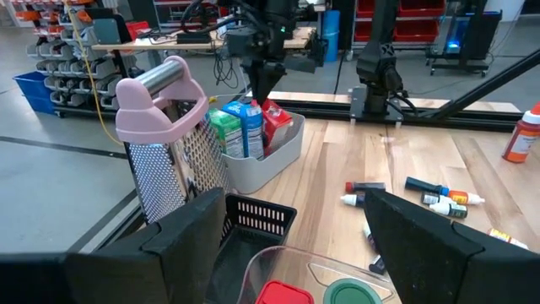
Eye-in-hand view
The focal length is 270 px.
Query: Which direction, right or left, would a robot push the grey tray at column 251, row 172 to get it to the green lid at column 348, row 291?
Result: right
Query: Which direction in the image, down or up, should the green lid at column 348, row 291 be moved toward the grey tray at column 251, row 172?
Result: up
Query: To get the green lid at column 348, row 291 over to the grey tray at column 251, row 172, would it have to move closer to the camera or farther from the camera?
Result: farther
